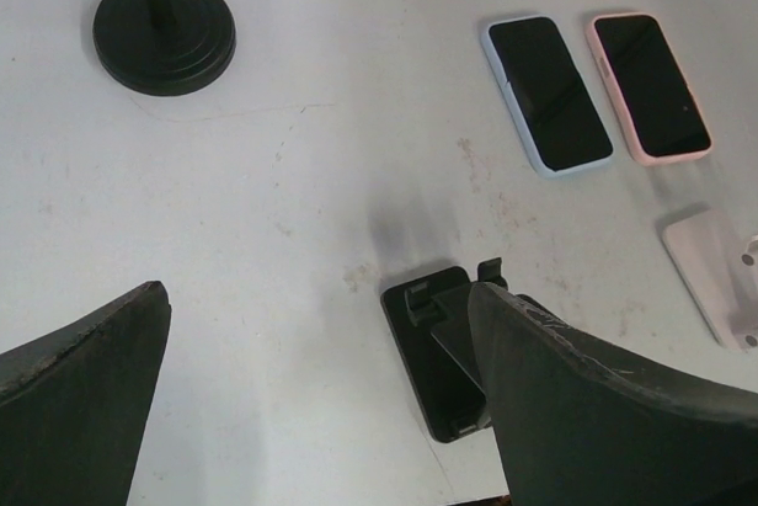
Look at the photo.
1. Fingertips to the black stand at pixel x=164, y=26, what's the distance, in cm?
34.7
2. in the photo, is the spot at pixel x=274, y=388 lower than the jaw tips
yes
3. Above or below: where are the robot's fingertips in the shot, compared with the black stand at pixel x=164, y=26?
below
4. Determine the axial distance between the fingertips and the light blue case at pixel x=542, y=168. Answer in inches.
9.3
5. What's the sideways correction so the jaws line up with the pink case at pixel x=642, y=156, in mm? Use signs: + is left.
-280
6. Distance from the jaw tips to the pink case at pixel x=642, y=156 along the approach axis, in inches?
10.1
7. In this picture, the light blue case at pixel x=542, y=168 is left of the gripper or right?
right
